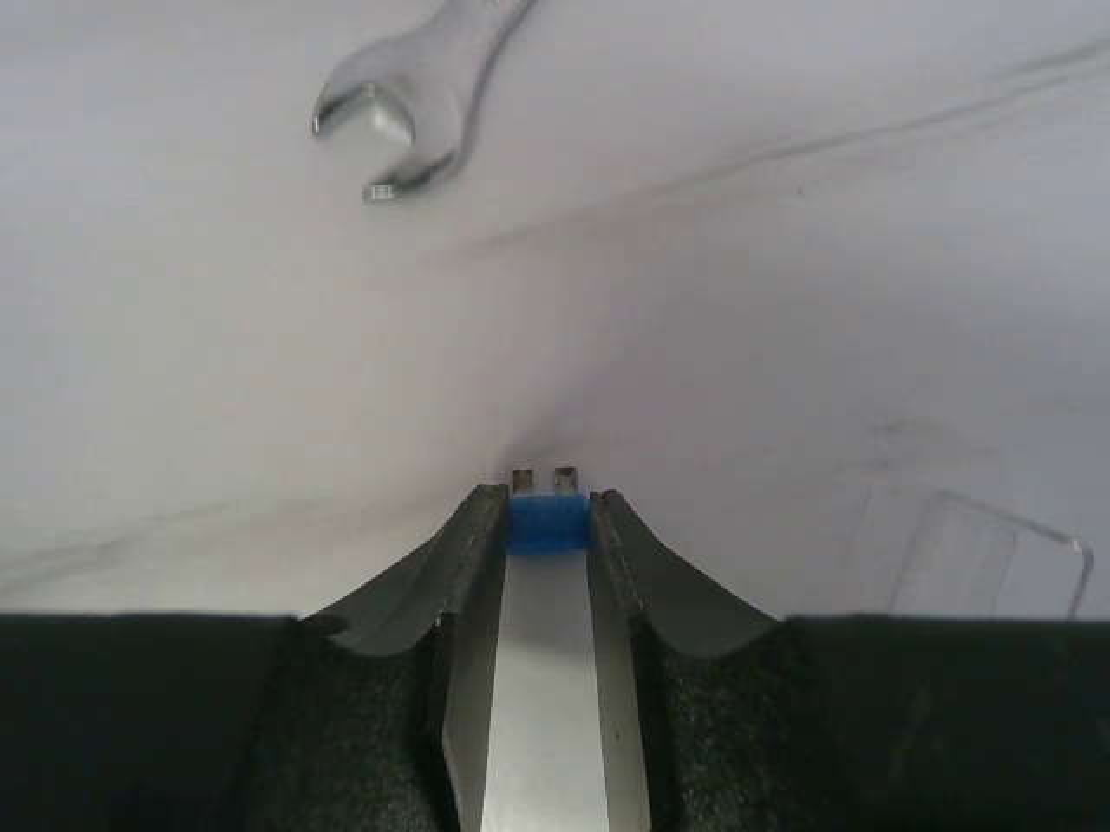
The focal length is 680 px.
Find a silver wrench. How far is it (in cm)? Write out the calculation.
Position in the image: (425, 73)
Edge pixels: (349, 56), (473, 110)
Apparent size = sqrt((473 - 349)^2 + (110 - 56)^2) = 135 px
True size: about 3.0 cm
Distance = focal length * true size / apparent size = 680 * 3.0 / 135 = 15.1 cm
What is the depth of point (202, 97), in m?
0.149
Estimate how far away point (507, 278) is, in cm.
15.2
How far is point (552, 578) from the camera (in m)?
0.153
